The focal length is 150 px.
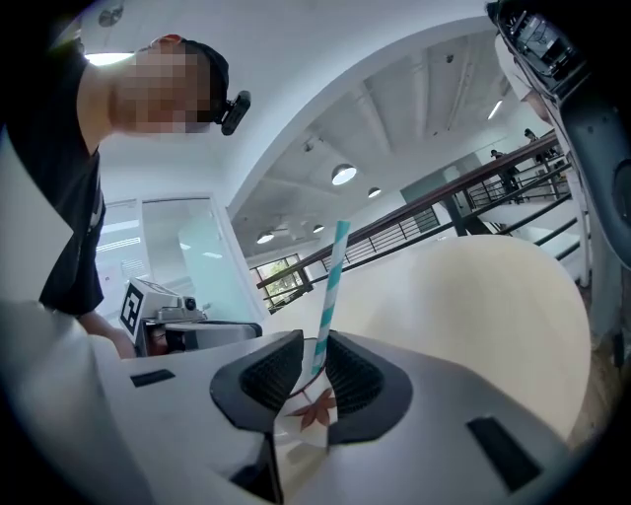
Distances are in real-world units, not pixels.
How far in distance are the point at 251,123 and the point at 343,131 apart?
281.7cm

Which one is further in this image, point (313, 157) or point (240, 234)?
point (240, 234)

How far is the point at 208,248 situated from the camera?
1551 millimetres

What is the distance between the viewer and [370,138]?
3.65m

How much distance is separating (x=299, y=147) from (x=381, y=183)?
12.604ft

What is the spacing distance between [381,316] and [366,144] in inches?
205.74

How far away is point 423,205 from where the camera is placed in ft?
2.55

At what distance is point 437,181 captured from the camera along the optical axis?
4463mm

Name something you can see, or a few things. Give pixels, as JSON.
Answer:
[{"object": "white leaf-print cup", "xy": [308, 434]}, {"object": "teal-striped paper straw", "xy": [333, 276]}]

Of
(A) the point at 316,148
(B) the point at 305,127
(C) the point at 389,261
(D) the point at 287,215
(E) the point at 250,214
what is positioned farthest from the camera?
(D) the point at 287,215

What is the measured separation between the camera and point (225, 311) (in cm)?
147.4

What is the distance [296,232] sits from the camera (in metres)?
4.93

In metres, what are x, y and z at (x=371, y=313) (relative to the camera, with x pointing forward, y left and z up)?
(0.360, -0.144, -0.151)

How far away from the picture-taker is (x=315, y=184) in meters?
4.90

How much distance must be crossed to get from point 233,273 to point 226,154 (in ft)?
5.57

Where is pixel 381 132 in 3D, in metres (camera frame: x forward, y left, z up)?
(3.478, -1.937, 3.637)

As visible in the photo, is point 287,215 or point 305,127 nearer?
point 305,127

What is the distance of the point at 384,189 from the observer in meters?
5.44
